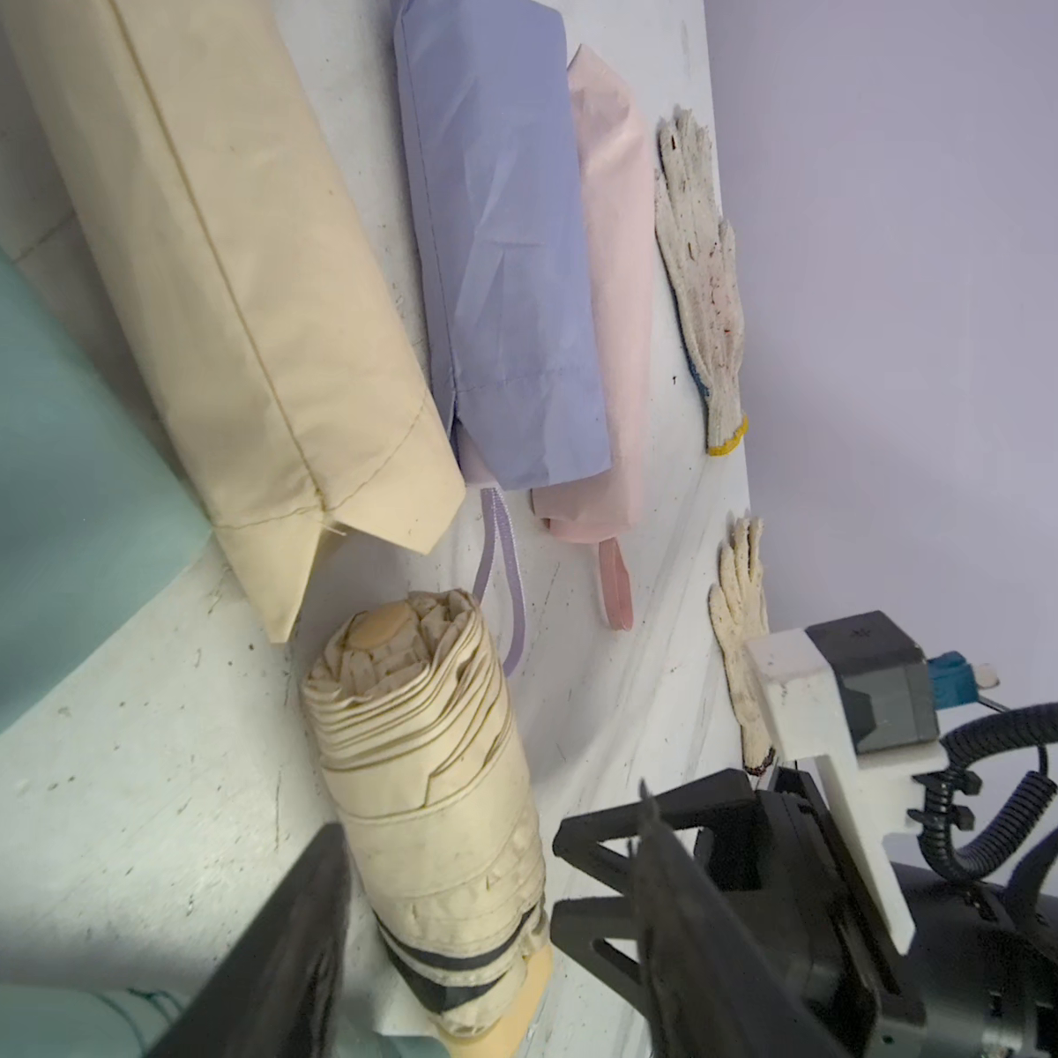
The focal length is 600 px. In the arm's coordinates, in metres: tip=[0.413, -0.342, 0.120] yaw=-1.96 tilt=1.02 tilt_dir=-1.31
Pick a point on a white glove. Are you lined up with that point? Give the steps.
White glove: pixel (696, 236)
Where the gripper would land, going straight down: (209, 748)
Gap right in the picture ≈ 0.327 m
Gap up in the picture ≈ 0.263 m
Picture right, in the arm's axes = (cos(yaw), sin(yaw)) = (cos(-1.96), sin(-1.96)) = (-0.379, -0.925)
Picture up, in the arm's axes = (-sin(yaw), cos(yaw)) = (0.925, -0.379)
Move = gap right × picture right + gap up × picture up = 0.327 × (-0.379, -0.925) + 0.263 × (0.925, -0.379) = (0.119, -0.402) m
New position = tip + move = (0.413, -0.342) + (0.119, -0.402) = (0.532, -0.744) m
Distance to move = √(0.119² + (-0.402)²) = 0.419 m
Lined up (within 0.02 m)? 0.419 ≥ 0.02, so no
